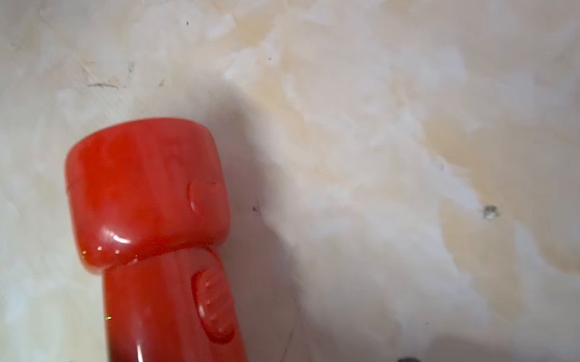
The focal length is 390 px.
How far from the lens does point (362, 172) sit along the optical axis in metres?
0.123

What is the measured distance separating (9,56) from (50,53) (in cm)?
2.9

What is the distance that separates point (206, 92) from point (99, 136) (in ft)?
0.175

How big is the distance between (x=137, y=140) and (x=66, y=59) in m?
0.103

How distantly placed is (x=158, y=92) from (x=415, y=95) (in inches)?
3.69

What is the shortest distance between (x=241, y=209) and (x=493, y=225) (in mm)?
72

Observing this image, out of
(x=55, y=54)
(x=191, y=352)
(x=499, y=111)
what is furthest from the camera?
(x=55, y=54)

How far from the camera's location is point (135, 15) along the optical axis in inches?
6.32

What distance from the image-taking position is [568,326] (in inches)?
4.08

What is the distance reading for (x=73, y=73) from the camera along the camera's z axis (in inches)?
6.46

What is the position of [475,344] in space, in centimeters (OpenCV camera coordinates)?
(4.6, 3.8, 10.8)

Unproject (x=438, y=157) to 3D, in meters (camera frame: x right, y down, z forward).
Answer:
(0.041, -0.007, 0.118)

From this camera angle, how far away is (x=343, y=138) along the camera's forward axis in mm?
126

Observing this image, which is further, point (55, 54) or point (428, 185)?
point (55, 54)

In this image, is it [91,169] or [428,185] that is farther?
[428,185]

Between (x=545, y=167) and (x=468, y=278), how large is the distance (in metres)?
0.033

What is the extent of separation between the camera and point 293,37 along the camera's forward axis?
138mm

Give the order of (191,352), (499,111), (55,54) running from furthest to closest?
(55,54) → (499,111) → (191,352)

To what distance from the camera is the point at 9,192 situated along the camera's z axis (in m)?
0.162

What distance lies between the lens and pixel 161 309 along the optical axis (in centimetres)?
9.3

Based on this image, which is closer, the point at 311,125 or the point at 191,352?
the point at 191,352

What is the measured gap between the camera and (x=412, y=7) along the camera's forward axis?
0.128 metres

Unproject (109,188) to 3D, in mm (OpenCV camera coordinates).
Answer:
(-46, 2, 95)
